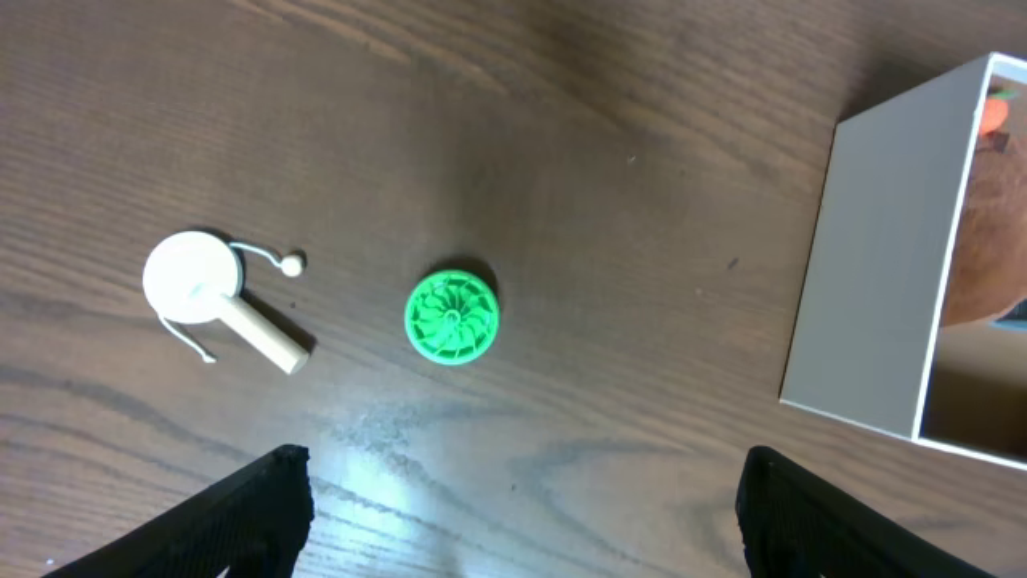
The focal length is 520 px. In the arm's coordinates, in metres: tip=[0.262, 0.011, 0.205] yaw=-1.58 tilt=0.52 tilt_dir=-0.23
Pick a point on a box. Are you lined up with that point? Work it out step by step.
Box: at (860, 358)
Spot straight below the gripper: (468, 364)
Error right in the image ≈ 0.204 m
Error up in the image ≈ 0.009 m
Image right, in the arm's axes = (cos(yaw), sin(yaw)) = (cos(-1.58), sin(-1.58)) = (-0.009, -1.000)
Image up, in the arm's axes = (-sin(yaw), cos(yaw)) = (1.000, -0.009)
Move = error right × image right + error up × image up = 0.204 × (-0.009, -1.000) + 0.009 × (1.000, -0.009) = (0.007, -0.204) m
New position = tip + move = (0.262, 0.011) + (0.007, -0.204) = (0.269, -0.193) m
Length of the move = √(0.007² + (-0.204)²) = 0.204 m
Lined up (within 0.02 m)? 0.204 ≥ 0.02, so no
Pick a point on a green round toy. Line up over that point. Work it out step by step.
Green round toy: at (451, 305)
Spot straight below the gripper: (468, 364)
Error right in the image ≈ -0.010 m
Error up in the image ≈ 0.034 m
Image right, in the arm's axes = (cos(yaw), sin(yaw)) = (cos(-1.58), sin(-1.58)) = (-0.009, -1.000)
Image up, in the arm's axes = (-sin(yaw), cos(yaw)) = (1.000, -0.009)
Move = error right × image right + error up × image up = -0.010 × (-0.009, -1.000) + 0.034 × (1.000, -0.009) = (0.034, 0.010) m
New position = tip + move = (0.262, 0.011) + (0.034, 0.010) = (0.296, 0.021) m
Length of the move = √(0.034² + 0.010²) = 0.035 m
Lined up already (within 0.02 m)? 0.035 ≥ 0.02, so no
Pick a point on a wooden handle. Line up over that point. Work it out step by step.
Wooden handle: at (236, 313)
Spot straight below the gripper: (468, 364)
Error right in the image ≈ -0.127 m
Error up in the image ≈ 0.028 m
Image right, in the arm's axes = (cos(yaw), sin(yaw)) = (cos(-1.58), sin(-1.58)) = (-0.009, -1.000)
Image up, in the arm's axes = (-sin(yaw), cos(yaw)) = (1.000, -0.009)
Move = error right × image right + error up × image up = -0.127 × (-0.009, -1.000) + 0.028 × (1.000, -0.009) = (0.029, 0.127) m
New position = tip + move = (0.262, 0.011) + (0.029, 0.127) = (0.291, 0.138) m
Length of the move = √(0.029² + 0.127²) = 0.130 m
Lined up already (within 0.02 m)? 0.130 ≥ 0.02, so no
